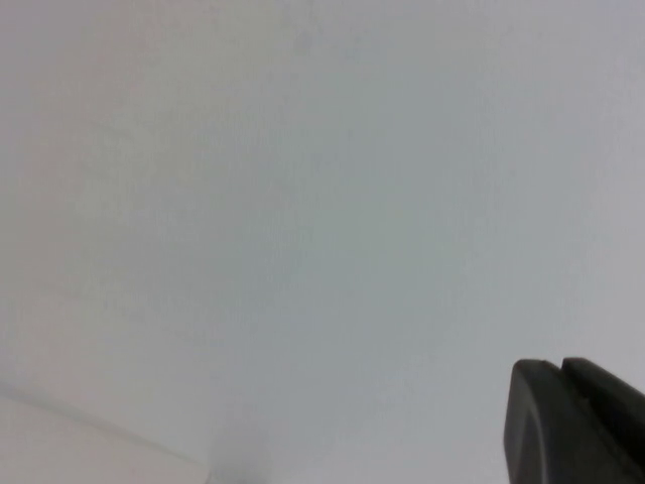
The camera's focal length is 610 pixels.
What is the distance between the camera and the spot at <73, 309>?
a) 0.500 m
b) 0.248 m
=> a)
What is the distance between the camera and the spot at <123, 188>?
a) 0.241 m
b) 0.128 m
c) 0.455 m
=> c)
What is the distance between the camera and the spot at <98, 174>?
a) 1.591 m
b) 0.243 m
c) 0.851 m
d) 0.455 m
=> d)
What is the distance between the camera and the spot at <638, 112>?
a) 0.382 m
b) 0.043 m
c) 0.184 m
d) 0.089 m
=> a)
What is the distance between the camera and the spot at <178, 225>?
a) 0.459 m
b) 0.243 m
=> a)
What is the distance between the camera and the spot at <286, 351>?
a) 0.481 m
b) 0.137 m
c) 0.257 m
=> a)
